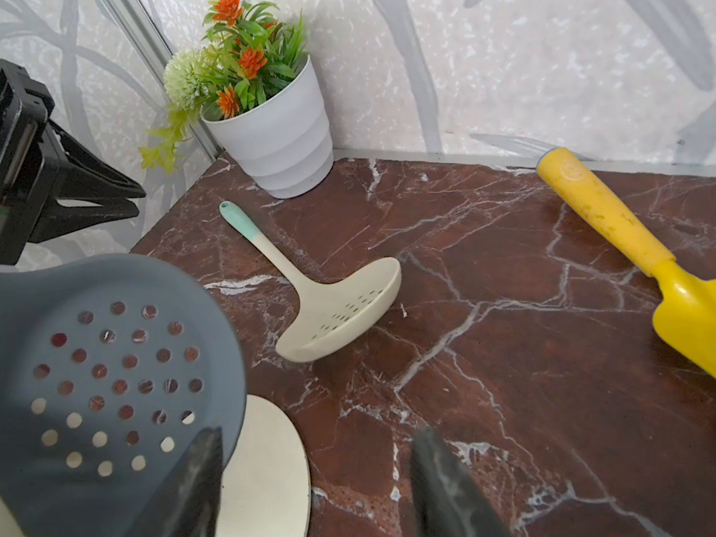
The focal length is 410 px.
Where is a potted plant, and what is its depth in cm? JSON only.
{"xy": [243, 83], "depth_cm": 37.5}
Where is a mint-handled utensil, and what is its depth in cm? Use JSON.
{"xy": [364, 300], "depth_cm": 28.1}
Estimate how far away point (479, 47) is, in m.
0.344
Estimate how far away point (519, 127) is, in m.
0.369
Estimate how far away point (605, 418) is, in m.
0.209
